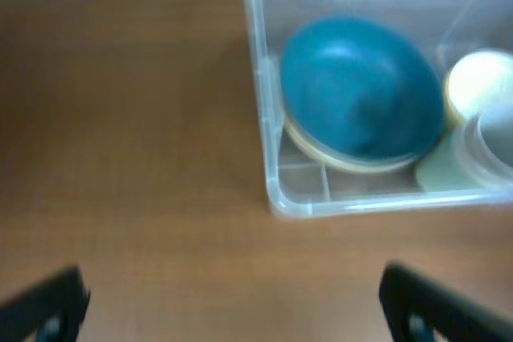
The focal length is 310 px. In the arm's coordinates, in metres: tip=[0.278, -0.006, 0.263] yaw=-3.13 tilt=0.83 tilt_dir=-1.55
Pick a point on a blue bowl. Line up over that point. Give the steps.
Blue bowl: at (361, 85)
Spot straight below the gripper: (238, 288)
Gap right in the picture ≈ 0.164 m
Gap up in the picture ≈ 0.255 m
Picture right, in the arm's axes = (cos(yaw), sin(yaw)) = (cos(-3.13), sin(-3.13)) = (-1.000, -0.012)
Picture up, in the arm's axes = (-sin(yaw), cos(yaw)) = (0.012, -1.000)
Move = gap right × picture right + gap up × picture up = 0.164 × (-1.000, -0.012) + 0.255 × (0.012, -1.000) = (-0.161, -0.257) m
New position = tip + move = (0.278, -0.006) + (-0.161, -0.257) = (0.117, -0.263) m
Distance to move = √((-0.161)² + (-0.257)²) = 0.303 m
Already lined up (within 0.02 m)? 0.303 ≥ 0.02, so no
